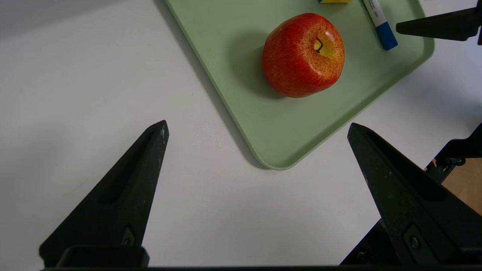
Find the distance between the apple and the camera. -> 21.2 cm.
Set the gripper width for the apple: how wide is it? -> 8.1 cm.
